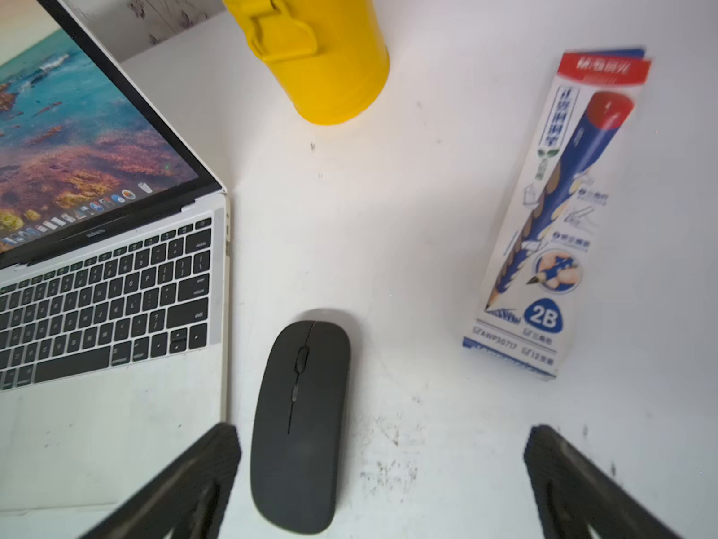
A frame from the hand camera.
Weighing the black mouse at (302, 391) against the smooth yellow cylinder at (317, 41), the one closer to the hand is the black mouse.
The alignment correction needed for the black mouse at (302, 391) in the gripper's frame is 0.043 m left and 0.050 m down.
